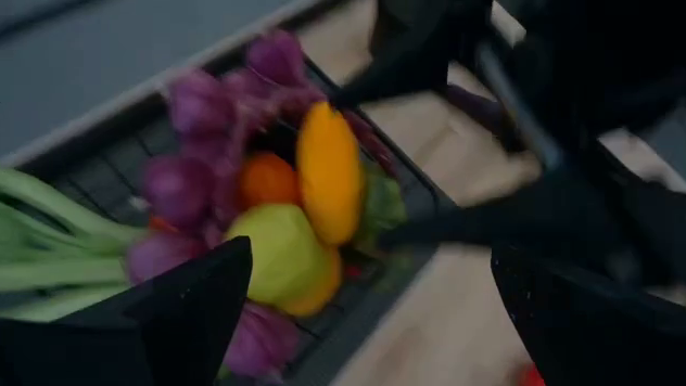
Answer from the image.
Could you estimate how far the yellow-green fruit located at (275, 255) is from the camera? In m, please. 0.242 m
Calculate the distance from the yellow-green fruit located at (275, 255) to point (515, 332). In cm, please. 36.2 cm
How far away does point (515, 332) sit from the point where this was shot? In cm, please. 44.4 cm
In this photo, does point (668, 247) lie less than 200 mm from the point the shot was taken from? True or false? True
